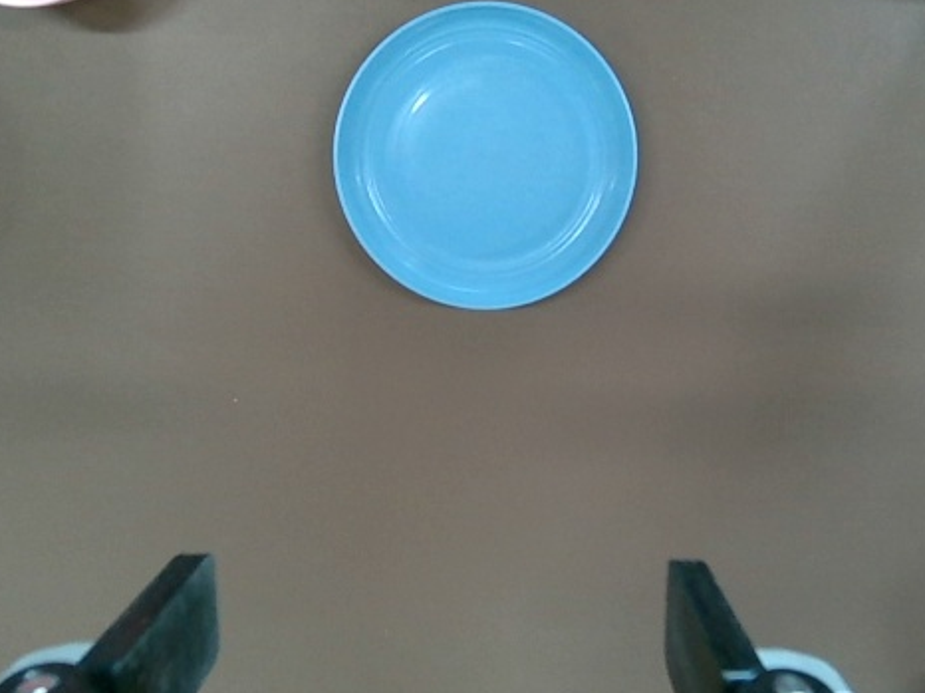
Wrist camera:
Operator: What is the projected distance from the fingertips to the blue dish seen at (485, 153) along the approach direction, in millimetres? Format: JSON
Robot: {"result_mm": 374}
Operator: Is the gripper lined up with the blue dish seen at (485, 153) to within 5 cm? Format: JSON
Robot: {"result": false}
